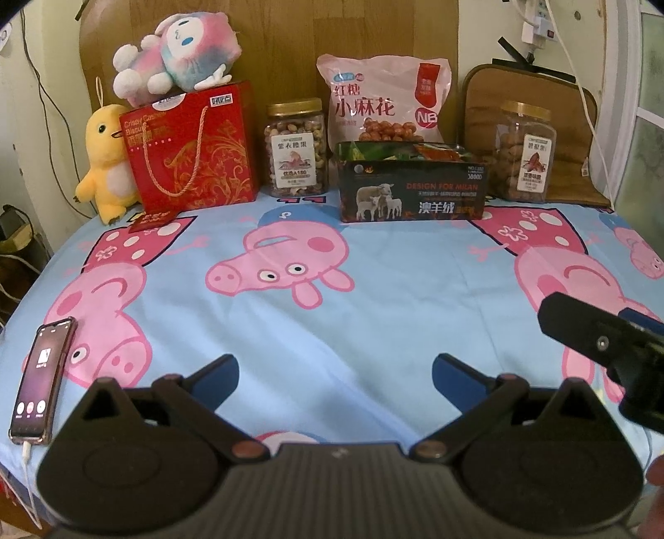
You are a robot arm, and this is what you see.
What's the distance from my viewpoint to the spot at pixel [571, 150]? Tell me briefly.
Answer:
About 51.0 centimetres.
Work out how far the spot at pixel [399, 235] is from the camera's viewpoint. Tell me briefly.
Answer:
Around 36.5 centimetres.
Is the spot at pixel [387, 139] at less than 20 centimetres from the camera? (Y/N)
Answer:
N
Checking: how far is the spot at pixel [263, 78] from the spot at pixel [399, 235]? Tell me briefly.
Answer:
Best guess: 37.6 centimetres.
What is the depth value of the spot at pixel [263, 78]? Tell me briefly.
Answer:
I'd say 44.4 centimetres.
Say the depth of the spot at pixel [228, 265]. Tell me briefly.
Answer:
32.9 centimetres, roughly.
